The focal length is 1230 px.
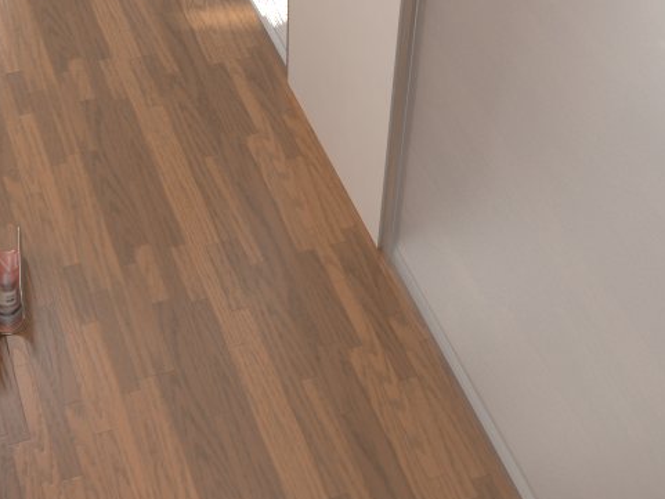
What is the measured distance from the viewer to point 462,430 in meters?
2.83

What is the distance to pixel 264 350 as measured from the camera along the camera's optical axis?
2.96 m

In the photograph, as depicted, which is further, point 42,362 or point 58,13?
point 58,13

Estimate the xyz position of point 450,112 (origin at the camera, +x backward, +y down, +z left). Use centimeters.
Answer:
(-256, -29, -25)

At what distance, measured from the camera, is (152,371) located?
2911mm

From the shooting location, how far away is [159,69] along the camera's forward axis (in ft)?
12.0

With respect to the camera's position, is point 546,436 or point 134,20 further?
point 134,20

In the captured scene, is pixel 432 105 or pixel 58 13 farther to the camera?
pixel 58 13

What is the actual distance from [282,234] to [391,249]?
0.29 m

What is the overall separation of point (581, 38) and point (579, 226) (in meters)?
0.35

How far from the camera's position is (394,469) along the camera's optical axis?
9.05 ft

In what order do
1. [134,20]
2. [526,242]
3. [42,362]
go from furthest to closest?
[134,20], [42,362], [526,242]

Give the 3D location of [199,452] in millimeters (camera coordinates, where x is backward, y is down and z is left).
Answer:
(-2766, 451, 296)

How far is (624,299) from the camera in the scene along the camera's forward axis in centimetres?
205

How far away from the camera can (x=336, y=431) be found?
9.24 feet

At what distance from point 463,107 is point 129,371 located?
1034 millimetres

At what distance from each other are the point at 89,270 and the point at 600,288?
1.47 metres

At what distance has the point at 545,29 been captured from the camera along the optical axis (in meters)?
2.07

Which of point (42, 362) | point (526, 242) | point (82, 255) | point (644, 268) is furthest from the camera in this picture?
point (82, 255)

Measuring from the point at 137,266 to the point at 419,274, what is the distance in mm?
720

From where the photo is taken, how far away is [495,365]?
2.67 m

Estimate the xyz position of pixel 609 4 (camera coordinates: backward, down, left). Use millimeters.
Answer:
(-1854, -374, -423)

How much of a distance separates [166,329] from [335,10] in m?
0.89
